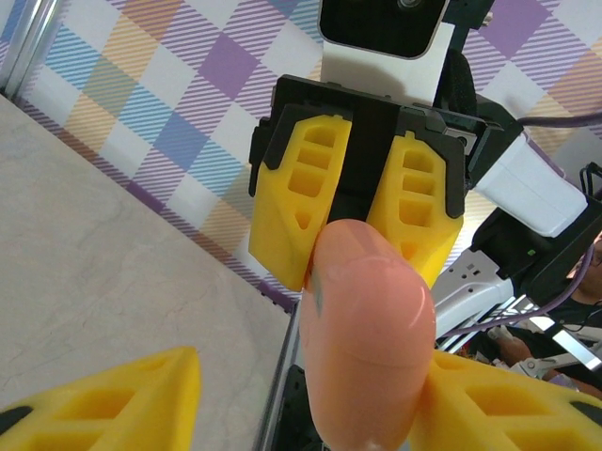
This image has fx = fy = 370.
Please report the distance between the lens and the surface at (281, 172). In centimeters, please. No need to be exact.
About 12 cm.

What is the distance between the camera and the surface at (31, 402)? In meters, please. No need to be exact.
Close to 0.06 m.

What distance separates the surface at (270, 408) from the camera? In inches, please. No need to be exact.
I'd estimate 20 in.

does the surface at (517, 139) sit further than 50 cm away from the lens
No.

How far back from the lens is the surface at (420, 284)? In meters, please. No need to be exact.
About 0.07 m.

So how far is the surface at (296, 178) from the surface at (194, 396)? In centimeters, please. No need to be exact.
Looks like 7 cm.

